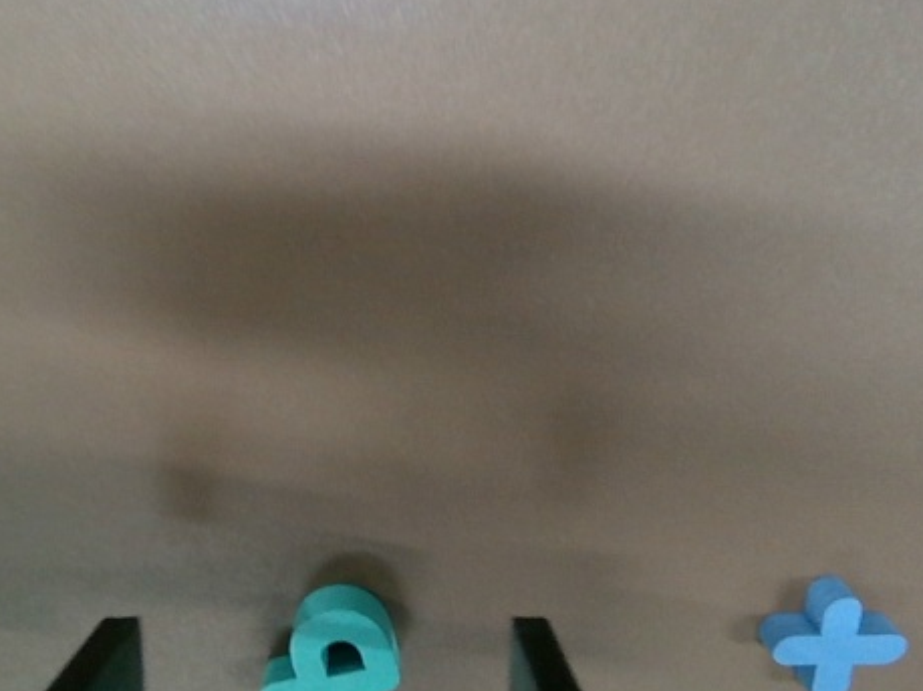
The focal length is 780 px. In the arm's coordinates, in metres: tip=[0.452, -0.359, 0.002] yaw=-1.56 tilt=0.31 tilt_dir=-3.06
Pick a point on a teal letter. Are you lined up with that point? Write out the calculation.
Teal letter: pixel (331, 649)
Going straight down, the gripper lands at: (326, 645)
Gap right in the image ≈ 0.001 m
Gap up in the image ≈ -0.007 m
Image right, in the arm's axes = (cos(yaw), sin(yaw)) = (cos(-1.56), sin(-1.56)) = (0.011, -1.000)
Image up, in the arm's axes = (-sin(yaw), cos(yaw)) = (1.000, 0.011)
Move = gap right * image right + gap up * image up = 0.001 * (0.011, -1.000) + (-0.007) * (1.000, 0.011) = (-0.007, -0.001) m
Target = tip + move = (0.452, -0.359) + (-0.007, -0.001) = (0.445, -0.360) m
Length of the move = sqrt((-0.007)^2 + (-0.001)^2) = 0.007 m
Lined up (within 0.02 m)? 0.007 < 0.02, so yes
